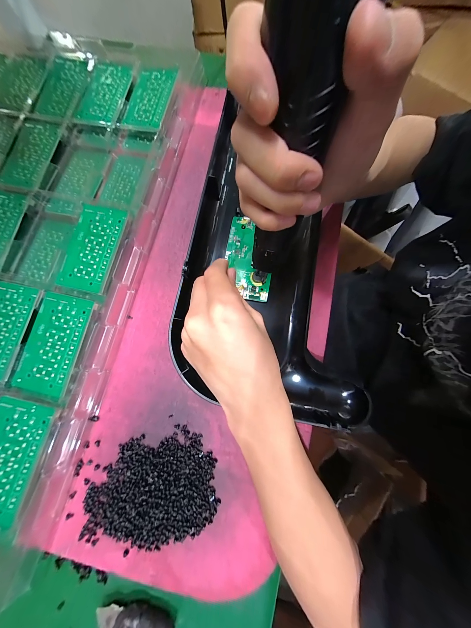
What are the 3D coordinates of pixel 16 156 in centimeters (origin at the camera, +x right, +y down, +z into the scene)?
(-30.1, -21.6, 29.5)

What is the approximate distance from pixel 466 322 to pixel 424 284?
10.4cm

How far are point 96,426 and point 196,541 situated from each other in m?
0.155

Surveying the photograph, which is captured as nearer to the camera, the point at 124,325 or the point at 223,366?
the point at 223,366

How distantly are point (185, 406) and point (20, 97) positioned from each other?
1.649 ft

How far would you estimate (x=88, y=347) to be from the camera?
0.776ft

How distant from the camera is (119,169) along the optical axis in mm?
298

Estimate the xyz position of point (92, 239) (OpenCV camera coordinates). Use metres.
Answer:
(-0.174, -0.090, 0.260)

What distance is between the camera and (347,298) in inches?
16.68

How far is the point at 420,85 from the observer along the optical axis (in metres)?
0.649

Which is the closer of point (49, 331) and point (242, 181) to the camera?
point (242, 181)

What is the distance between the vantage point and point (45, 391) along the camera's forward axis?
0.225m

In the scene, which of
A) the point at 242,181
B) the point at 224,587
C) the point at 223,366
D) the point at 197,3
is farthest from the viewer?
the point at 197,3

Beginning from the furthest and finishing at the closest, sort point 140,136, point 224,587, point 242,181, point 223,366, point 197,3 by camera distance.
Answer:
point 197,3, point 140,136, point 224,587, point 223,366, point 242,181

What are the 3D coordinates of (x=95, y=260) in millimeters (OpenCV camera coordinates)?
(-166, -63, 254)

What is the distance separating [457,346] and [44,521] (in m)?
0.460

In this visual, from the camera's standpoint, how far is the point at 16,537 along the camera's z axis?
0.205 m

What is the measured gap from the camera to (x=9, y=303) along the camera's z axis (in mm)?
249

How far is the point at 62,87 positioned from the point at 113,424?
478 mm

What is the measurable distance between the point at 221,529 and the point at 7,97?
632 mm

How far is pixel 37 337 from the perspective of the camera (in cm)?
23.8

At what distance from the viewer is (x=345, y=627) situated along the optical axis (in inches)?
7.07

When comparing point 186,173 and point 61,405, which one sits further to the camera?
point 186,173
